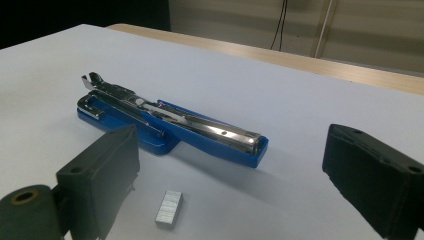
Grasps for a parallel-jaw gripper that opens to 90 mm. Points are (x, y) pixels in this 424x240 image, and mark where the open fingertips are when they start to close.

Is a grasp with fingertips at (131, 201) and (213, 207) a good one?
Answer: Yes

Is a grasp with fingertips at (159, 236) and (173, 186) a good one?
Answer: Yes

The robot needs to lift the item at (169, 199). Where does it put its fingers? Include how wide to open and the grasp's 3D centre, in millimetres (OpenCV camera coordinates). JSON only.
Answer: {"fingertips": [[147, 205], [194, 214]], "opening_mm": 36, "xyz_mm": [-30, 65, 157]}

